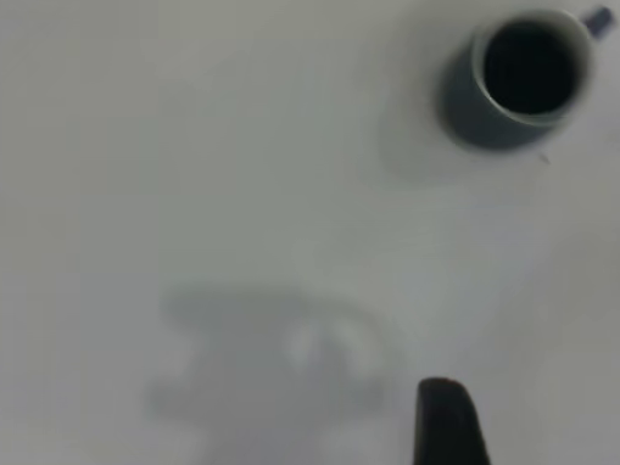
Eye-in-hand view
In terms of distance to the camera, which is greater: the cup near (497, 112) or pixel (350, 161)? pixel (350, 161)
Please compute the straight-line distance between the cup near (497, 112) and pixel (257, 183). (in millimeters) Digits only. 188
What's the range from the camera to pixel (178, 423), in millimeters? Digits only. 556
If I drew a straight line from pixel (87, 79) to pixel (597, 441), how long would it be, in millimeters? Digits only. 476
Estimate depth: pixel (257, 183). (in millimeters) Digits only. 577
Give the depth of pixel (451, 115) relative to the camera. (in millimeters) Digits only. 576
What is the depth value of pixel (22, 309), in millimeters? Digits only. 563
